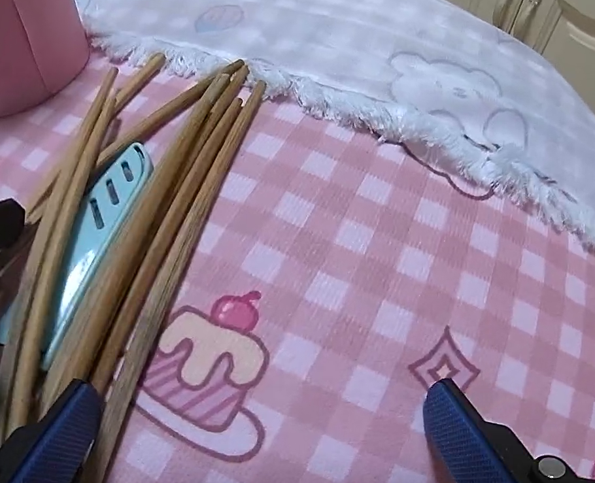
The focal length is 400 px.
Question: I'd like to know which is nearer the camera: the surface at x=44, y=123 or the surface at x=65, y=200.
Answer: surface at x=65, y=200

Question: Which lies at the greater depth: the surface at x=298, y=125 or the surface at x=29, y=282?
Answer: surface at x=298, y=125

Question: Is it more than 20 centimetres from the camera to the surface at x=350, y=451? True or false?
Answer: false

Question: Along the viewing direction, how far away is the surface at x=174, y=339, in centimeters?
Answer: 12.0

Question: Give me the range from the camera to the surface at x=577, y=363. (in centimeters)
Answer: 12.4

